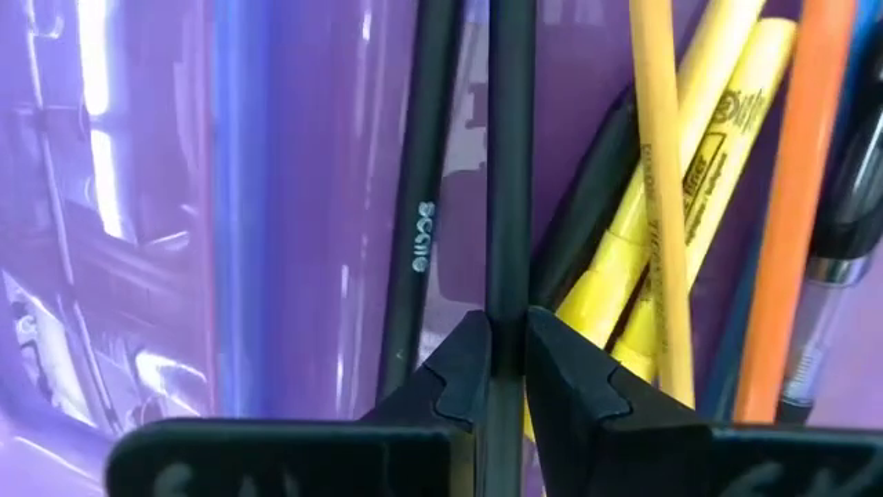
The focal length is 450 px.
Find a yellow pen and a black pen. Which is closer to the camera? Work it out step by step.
Yellow pen: at (651, 95), depth ≈ 9.0 cm
Black pen: at (406, 338), depth ≈ 12.5 cm
Comparison: 9.0 < 12.5
Closer to the camera: yellow pen
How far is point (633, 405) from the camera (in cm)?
6.2
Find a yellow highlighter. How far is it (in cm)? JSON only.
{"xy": [742, 105], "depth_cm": 9.3}
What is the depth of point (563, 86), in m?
0.104
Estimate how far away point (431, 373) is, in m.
0.072
